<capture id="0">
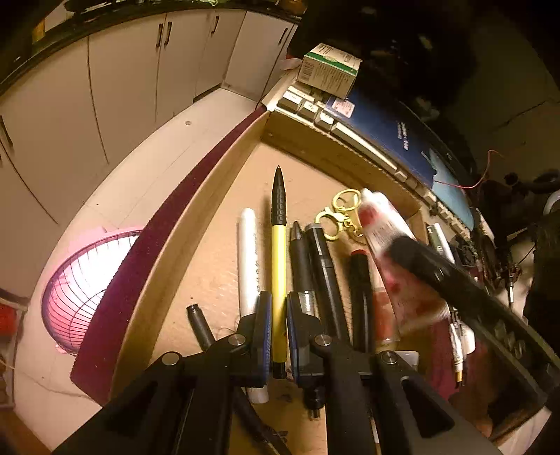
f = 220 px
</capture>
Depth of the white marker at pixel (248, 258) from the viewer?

13.4 centimetres

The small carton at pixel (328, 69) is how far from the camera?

19.7 centimetres

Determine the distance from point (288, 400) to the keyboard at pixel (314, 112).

28.5 centimetres

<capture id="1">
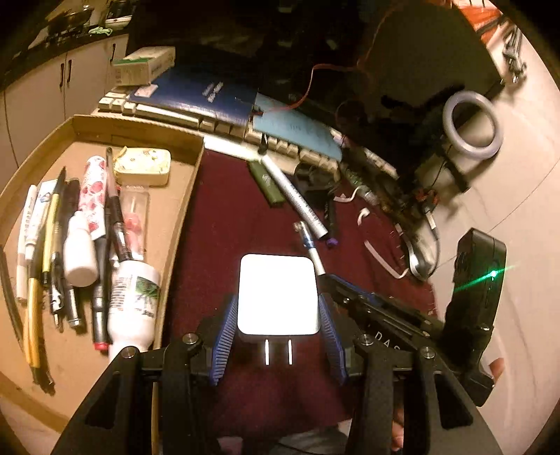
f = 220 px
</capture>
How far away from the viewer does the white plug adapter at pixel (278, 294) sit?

11.5 centimetres

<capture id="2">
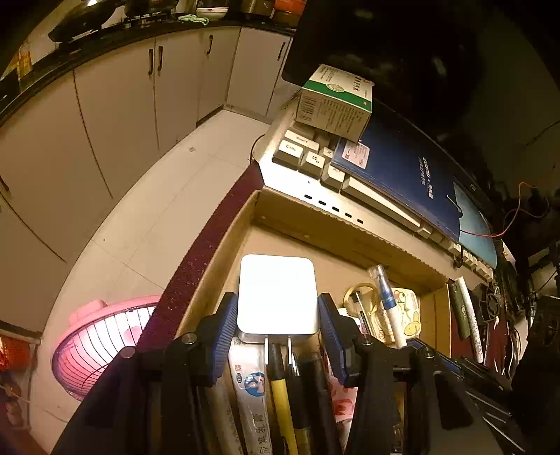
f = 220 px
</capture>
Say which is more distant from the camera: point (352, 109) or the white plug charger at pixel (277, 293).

point (352, 109)

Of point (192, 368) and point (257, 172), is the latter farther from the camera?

yep

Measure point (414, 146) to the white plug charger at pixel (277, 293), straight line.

27.7 centimetres

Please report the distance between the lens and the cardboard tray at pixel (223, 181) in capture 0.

14.5 centimetres

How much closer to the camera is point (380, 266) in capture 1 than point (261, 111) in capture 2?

108.6 centimetres

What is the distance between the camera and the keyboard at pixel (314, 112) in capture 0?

22.5 centimetres

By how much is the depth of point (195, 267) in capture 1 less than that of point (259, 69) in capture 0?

100.1 centimetres

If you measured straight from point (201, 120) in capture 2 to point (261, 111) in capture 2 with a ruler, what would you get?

45.3 centimetres

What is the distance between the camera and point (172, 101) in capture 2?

84.1 centimetres

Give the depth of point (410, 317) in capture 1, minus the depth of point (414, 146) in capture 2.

-7.1 centimetres

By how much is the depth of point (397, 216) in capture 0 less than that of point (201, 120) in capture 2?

112.6 centimetres

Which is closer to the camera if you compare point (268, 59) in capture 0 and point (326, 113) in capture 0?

point (326, 113) in capture 0

